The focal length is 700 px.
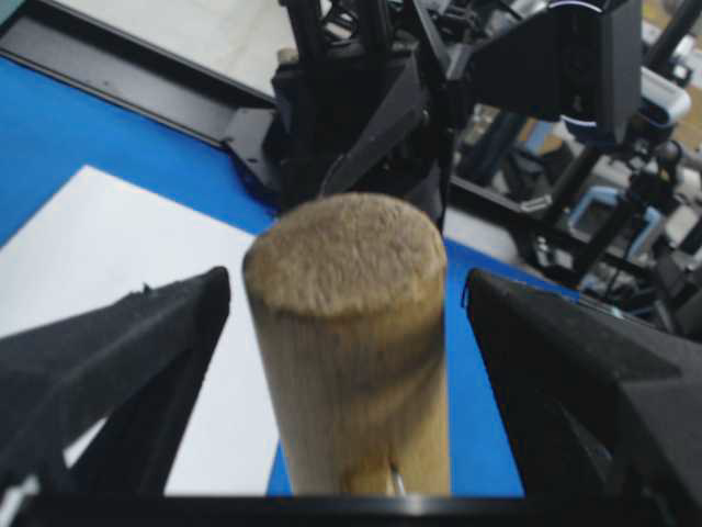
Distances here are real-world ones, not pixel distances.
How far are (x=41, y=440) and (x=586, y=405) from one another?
7.4cm

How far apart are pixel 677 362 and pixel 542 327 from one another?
0.075 ft

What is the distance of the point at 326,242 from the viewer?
0.14 m

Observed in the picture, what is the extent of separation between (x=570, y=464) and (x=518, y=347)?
0.02 meters

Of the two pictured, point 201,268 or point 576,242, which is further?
point 576,242

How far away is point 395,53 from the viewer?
0.28 meters

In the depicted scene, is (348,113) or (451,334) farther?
(451,334)

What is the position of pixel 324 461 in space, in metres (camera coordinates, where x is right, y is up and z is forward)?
(-0.004, -0.040, 0.157)

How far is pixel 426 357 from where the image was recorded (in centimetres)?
14.4

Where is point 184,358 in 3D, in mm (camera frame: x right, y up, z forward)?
(-33, -16, 145)

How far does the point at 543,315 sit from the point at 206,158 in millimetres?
656

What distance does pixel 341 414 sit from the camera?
146 millimetres

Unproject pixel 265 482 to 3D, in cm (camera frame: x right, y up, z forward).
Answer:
(-4.8, -12.7, 44.2)

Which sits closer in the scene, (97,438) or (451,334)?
(97,438)

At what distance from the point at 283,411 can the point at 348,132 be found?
14.3cm

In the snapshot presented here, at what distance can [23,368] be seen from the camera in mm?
100

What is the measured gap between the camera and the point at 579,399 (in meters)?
0.10

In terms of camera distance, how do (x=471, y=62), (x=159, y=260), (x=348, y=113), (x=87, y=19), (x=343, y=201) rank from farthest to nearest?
(x=87, y=19)
(x=159, y=260)
(x=471, y=62)
(x=348, y=113)
(x=343, y=201)

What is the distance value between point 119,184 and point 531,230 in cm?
58.1

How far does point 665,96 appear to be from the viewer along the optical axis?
53.6 centimetres

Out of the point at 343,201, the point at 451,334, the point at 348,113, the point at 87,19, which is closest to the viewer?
the point at 343,201

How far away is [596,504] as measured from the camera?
0.308 feet

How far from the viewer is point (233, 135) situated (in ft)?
2.58
